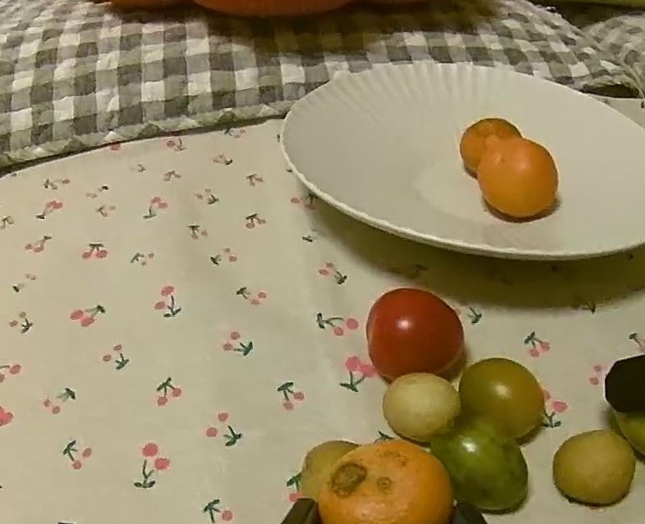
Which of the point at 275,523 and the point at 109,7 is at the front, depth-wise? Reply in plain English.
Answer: The point at 275,523 is nearer the lens.
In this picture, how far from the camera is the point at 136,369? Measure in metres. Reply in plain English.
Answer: 0.239 metres.
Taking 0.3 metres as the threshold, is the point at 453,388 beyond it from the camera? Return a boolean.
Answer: False
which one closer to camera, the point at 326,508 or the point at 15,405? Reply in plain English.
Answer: Closer: the point at 326,508
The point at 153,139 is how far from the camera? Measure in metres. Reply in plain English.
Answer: 0.384 metres.
